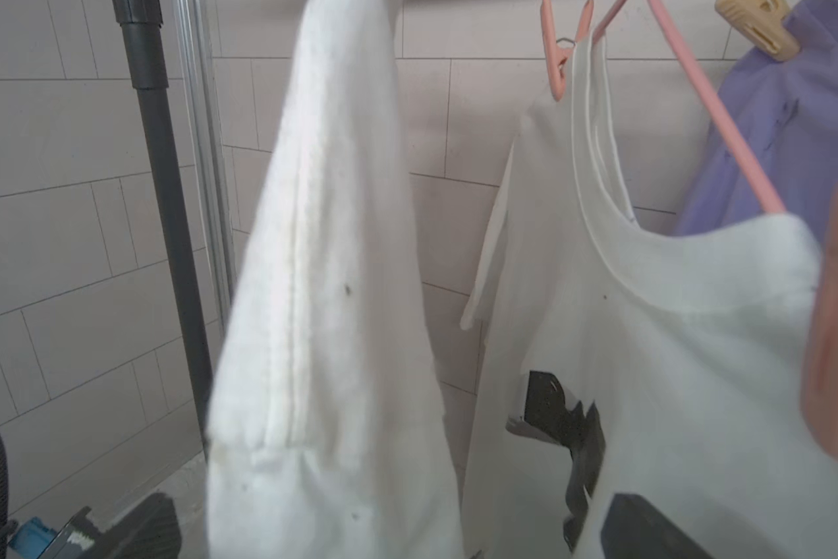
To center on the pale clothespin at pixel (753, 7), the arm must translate right.
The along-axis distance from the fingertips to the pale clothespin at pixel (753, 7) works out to 229 mm.
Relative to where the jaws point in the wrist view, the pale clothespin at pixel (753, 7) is 96 mm up.
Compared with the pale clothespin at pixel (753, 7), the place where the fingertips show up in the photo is lower.
